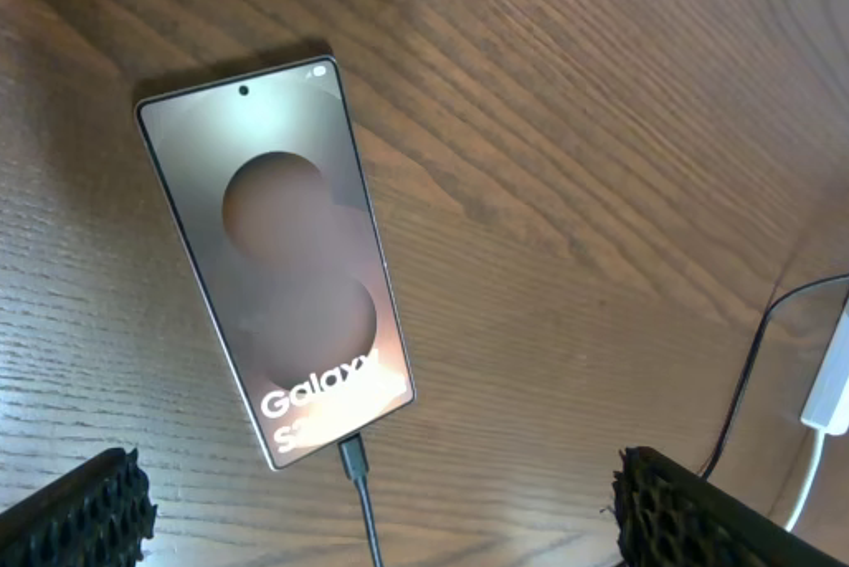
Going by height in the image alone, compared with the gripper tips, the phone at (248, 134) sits higher.
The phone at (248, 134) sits 19.6cm from the camera.
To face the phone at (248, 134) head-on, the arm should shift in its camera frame up.
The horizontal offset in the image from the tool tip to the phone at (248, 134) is 4.7cm to the left.
